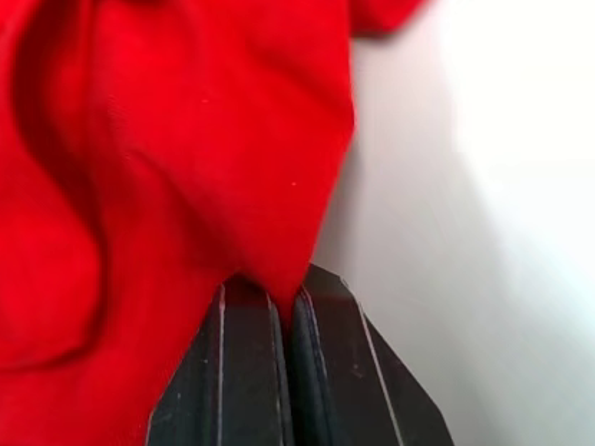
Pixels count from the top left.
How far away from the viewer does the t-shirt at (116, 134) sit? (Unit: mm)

115

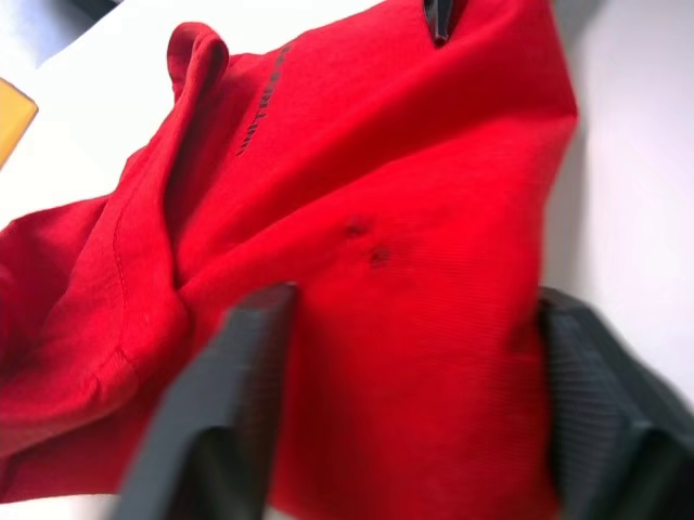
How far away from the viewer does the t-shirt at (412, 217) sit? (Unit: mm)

93

